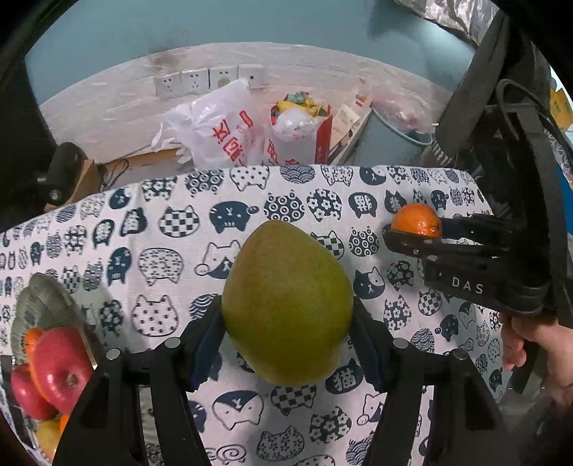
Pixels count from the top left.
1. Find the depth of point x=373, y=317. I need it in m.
roughly 0.205 m
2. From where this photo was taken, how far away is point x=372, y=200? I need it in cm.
roughly 25.4 cm
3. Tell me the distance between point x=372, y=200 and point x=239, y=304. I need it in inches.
roughly 8.8 in
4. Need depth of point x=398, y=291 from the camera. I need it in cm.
roughly 22.3 cm
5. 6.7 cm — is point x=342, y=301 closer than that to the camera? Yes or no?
no
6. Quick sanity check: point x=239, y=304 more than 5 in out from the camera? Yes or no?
no
